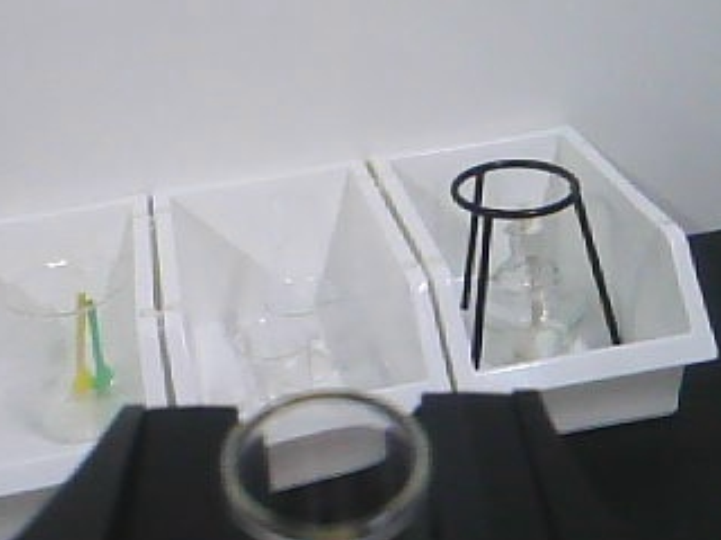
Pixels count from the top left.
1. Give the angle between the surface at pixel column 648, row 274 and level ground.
82 degrees
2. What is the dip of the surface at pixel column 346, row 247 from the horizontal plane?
74 degrees
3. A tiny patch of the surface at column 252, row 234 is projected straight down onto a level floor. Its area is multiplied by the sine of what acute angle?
3 degrees
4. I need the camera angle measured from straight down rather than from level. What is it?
61 degrees
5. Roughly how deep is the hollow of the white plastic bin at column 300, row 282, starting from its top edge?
10.2 centimetres
